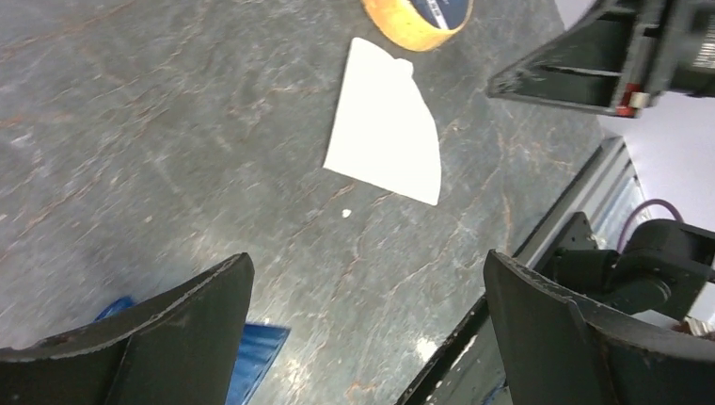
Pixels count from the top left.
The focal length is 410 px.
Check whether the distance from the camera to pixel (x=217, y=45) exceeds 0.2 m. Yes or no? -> Yes
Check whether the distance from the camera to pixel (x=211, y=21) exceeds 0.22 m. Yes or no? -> Yes
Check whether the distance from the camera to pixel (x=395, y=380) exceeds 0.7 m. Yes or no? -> No
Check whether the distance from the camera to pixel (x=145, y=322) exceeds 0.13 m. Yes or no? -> No
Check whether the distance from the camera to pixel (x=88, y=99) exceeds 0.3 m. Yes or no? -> No
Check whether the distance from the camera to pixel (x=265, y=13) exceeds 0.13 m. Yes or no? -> Yes
